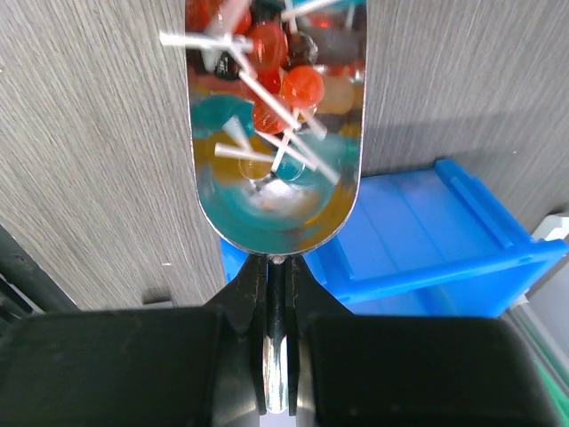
depth from camera for the spot at pixel 509,194
Roughly is fine. Write numbers in words. -> thirty-eight centimetres
How far back from the lens is the metal scoop located at 267,222? Roughly is fine. Write numbers in words. -> twelve centimetres
Check which of the blue bin located at 418,231 and the spot at pixel 266,92 is farther from the camera. -> the blue bin located at 418,231
What's the depth to the spot at pixel 89,233? Roughly is fine. Write numbers in words. -> twenty-seven centimetres
What is the distance between the camera and the spot at pixel 362,210? Roughly is fine. Write numbers in words. -> twenty-seven centimetres
